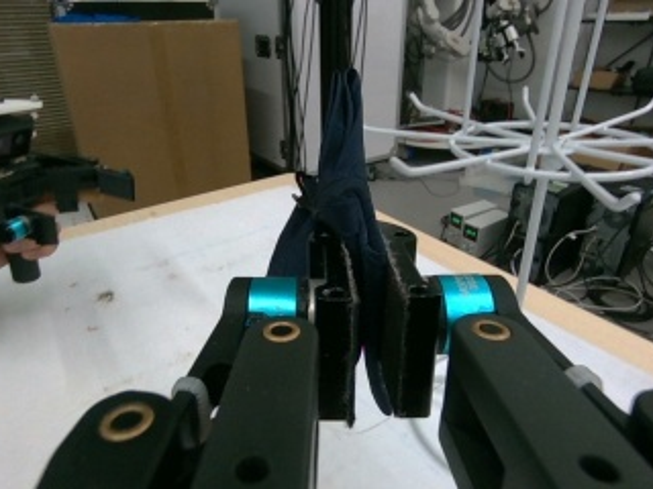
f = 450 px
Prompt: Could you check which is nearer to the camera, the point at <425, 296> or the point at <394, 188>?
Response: point at <425, 296>

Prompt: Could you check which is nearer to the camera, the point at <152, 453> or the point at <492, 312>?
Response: point at <152, 453>

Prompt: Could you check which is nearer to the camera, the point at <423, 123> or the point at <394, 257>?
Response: point at <394, 257>

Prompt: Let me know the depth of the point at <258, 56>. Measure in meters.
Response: 2.333

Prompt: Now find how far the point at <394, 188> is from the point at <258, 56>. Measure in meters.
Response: 1.048

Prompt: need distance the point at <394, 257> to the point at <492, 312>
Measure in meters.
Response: 0.022

